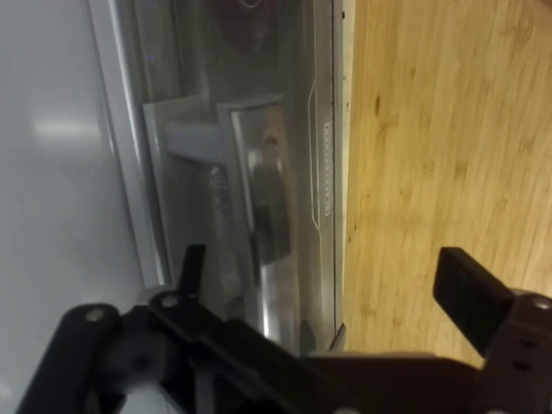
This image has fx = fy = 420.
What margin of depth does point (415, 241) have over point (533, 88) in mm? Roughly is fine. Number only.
72
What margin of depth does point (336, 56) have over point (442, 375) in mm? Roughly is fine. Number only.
196
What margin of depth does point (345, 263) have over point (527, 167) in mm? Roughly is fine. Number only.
85
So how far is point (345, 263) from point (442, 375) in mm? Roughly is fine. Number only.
341
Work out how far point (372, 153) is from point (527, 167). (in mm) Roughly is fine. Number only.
118
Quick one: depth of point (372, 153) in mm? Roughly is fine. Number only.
384
